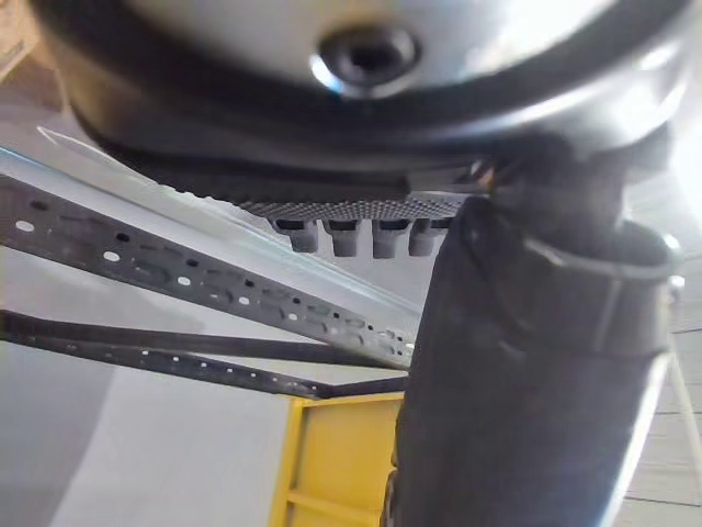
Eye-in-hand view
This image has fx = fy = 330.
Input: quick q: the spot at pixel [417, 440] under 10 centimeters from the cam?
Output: Yes.
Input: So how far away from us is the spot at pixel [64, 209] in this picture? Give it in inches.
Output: 10.7 inches.
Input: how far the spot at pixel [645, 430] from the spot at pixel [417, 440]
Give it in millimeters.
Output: 37 millimeters.
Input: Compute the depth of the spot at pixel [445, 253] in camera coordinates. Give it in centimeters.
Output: 6.2 centimeters.
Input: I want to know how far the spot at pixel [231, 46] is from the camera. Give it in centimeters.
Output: 4.4 centimeters.
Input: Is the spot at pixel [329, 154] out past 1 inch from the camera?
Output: Yes.
